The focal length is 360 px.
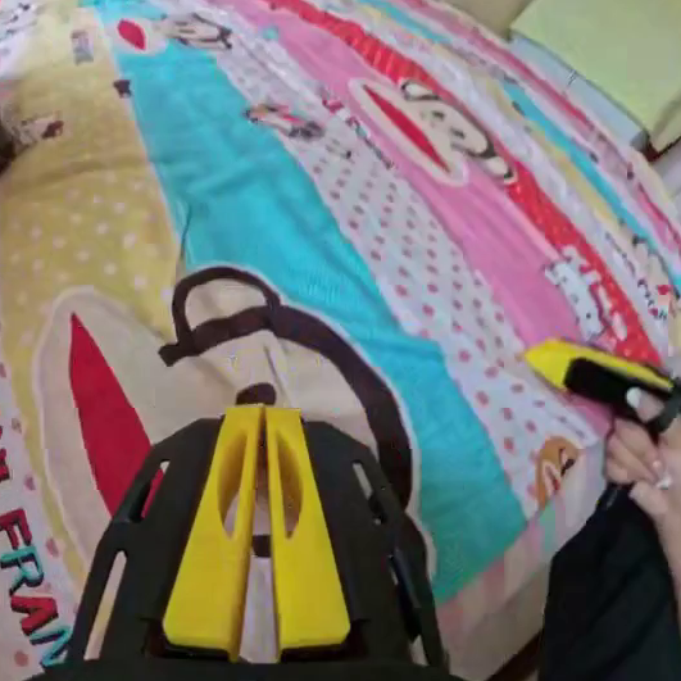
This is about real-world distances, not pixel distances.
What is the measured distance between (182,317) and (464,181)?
0.336 m

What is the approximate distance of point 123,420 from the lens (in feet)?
0.508

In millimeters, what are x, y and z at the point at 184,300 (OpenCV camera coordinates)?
(-89, -26, 198)

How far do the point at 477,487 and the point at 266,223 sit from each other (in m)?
0.217

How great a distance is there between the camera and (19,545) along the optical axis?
0.107 m

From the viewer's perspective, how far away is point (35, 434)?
13.5 centimetres

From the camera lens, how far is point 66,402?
0.149 metres

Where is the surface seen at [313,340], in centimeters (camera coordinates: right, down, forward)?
(-1.5, 0.0, 21.1)

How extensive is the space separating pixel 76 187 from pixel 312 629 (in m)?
0.305

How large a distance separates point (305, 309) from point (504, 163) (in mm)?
393

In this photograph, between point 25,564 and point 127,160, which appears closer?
point 25,564

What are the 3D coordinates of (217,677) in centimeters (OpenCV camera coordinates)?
(-1.6, 5.0, 3.6)

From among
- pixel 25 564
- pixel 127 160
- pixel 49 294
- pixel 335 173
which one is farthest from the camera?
pixel 335 173

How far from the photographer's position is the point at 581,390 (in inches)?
10.70

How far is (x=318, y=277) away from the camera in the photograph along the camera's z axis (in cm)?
23.5

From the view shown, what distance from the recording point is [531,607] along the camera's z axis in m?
0.188

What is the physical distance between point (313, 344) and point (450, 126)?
0.405 meters

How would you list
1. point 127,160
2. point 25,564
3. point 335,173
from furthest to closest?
point 335,173
point 127,160
point 25,564

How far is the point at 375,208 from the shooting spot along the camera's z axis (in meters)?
0.300

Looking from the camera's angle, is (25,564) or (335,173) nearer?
(25,564)

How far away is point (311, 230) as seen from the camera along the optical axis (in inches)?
10.07

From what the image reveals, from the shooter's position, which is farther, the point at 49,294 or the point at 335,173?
the point at 335,173

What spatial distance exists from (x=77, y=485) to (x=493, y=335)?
285 millimetres
